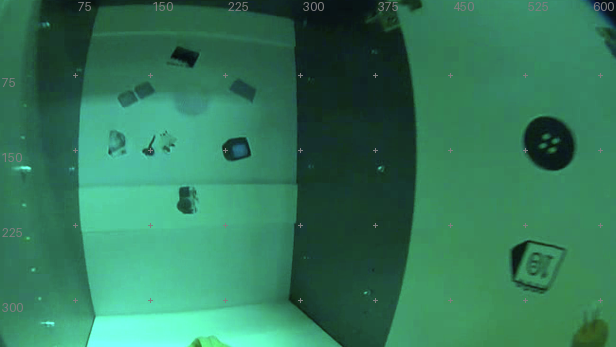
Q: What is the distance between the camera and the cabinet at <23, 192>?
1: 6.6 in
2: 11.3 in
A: 1
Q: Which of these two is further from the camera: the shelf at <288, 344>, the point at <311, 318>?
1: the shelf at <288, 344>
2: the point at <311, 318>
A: 2
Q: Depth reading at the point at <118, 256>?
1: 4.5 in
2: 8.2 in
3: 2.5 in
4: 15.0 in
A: 4
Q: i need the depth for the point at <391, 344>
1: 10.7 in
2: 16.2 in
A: 1
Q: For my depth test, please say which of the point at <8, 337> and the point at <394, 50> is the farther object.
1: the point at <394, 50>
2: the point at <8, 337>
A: 1
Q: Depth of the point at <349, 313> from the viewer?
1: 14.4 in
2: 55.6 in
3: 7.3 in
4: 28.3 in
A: 1
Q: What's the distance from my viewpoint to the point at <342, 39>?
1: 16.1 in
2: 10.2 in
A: 1
